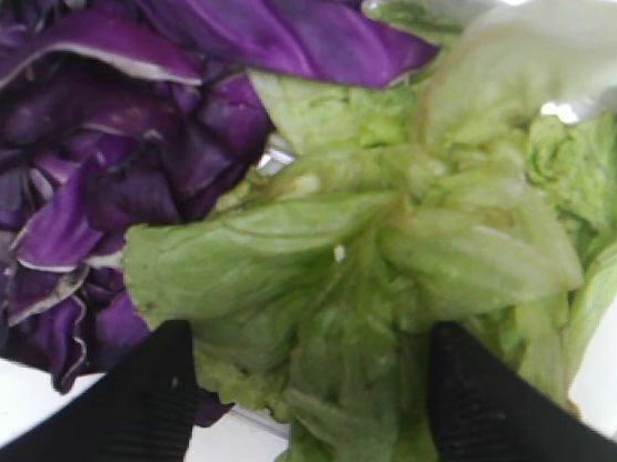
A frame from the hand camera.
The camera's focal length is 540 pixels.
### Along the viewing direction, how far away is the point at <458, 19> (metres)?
~0.117 m.

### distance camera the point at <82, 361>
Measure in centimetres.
~14.2 cm.

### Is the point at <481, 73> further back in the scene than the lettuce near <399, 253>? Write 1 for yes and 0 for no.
0

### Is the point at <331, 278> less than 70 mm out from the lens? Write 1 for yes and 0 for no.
0

